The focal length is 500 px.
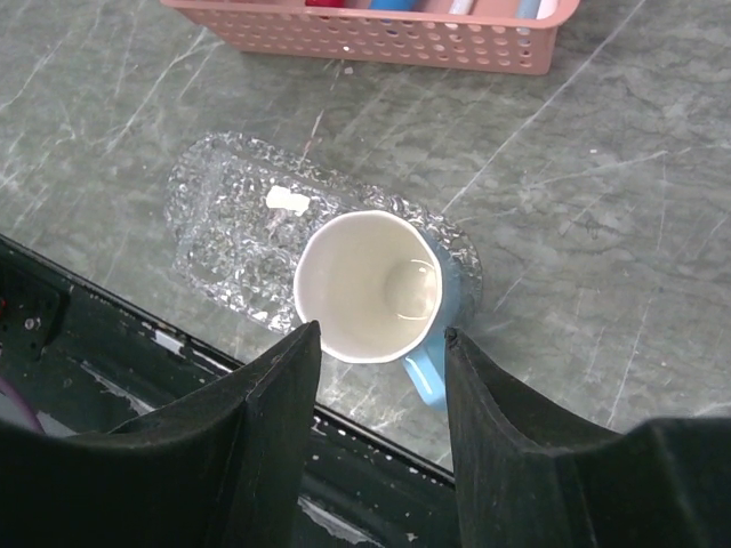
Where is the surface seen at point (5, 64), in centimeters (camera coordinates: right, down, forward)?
(-37.4, -21.8, 53.5)

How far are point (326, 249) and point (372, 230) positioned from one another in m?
0.029

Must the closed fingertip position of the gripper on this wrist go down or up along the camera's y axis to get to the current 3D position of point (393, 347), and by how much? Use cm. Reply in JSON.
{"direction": "down", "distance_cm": 2.4}

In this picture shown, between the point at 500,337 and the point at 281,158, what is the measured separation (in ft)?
0.753

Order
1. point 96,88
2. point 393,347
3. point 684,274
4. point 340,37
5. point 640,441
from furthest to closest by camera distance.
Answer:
point 96,88
point 340,37
point 684,274
point 393,347
point 640,441

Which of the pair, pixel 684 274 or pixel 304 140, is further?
pixel 304 140

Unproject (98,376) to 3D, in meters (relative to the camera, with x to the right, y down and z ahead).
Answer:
(-0.239, 0.092, 0.460)

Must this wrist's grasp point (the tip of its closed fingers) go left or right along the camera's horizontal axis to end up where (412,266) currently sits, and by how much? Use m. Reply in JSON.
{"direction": "right", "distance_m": 0.031}

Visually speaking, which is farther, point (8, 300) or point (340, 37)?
point (8, 300)

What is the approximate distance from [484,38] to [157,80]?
31.3 cm

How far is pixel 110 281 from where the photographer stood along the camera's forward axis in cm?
46.9

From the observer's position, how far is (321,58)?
1.359 ft

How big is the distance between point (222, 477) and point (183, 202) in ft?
1.359

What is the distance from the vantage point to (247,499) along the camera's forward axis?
0.079 m

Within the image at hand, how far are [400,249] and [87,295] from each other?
12.40 inches

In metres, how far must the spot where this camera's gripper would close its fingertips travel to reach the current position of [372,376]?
0.238

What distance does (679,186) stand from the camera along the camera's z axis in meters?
0.319

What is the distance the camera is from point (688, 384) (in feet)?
1.013

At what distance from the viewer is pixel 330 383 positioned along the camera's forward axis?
39.1 cm

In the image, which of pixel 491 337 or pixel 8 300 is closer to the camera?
pixel 491 337

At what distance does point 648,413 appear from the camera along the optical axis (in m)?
0.315

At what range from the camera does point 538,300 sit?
343 mm

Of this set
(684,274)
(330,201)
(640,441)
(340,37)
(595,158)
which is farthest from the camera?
(330,201)

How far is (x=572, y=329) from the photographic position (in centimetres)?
33.4

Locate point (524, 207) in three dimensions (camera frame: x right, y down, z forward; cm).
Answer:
(11.5, -4.8, 35.1)

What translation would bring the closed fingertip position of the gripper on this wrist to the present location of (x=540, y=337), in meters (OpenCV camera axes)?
(0.119, 0.027, 0.192)

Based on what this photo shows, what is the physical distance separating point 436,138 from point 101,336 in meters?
0.347
